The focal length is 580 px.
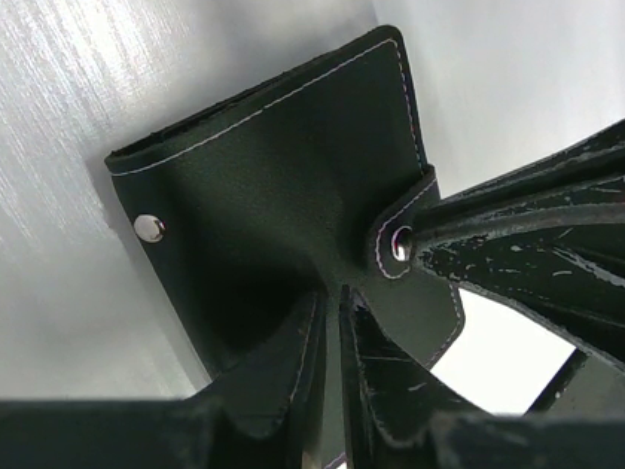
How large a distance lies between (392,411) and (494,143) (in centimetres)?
15.9

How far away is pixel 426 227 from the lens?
0.478ft

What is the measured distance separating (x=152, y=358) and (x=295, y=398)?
6.9 centimetres

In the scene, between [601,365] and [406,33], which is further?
[601,365]

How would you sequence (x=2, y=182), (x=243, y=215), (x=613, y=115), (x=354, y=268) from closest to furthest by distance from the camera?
(x=2, y=182)
(x=243, y=215)
(x=354, y=268)
(x=613, y=115)

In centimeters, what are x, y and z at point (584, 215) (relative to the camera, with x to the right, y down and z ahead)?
(5.5, -0.4, 11.7)

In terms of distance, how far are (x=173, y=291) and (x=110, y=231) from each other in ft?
0.062

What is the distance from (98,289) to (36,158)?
31 mm

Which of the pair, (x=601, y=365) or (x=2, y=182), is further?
(x=601, y=365)

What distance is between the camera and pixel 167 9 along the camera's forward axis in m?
0.126

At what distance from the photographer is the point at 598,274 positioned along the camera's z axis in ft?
0.412

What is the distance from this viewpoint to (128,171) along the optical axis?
118mm

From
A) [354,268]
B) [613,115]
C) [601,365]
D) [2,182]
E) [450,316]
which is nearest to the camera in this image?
[2,182]

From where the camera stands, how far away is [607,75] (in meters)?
0.256

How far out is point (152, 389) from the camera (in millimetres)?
141

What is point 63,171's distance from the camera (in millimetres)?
119

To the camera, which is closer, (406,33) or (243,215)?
(243,215)

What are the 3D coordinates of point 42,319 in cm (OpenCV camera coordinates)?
(-5.6, 1.8, 12.2)

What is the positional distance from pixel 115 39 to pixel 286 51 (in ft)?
0.144

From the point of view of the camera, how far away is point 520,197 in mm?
133

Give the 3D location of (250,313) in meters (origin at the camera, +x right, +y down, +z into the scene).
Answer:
(-0.015, 0.019, 0.140)

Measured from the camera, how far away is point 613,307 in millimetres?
135

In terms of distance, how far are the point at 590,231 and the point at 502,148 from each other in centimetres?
9.8
